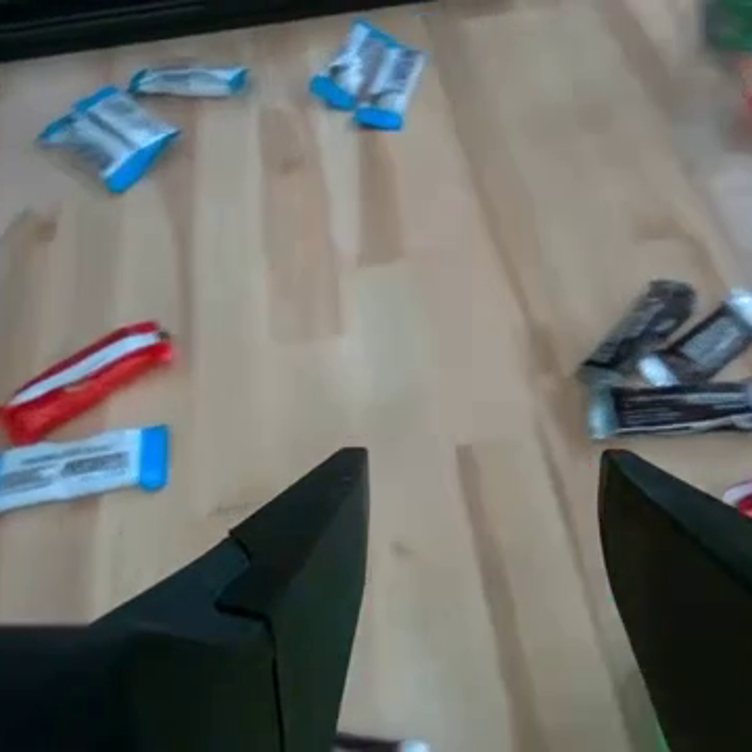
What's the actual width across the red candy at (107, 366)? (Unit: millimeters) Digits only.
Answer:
28
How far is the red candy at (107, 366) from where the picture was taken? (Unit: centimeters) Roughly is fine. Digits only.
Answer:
36
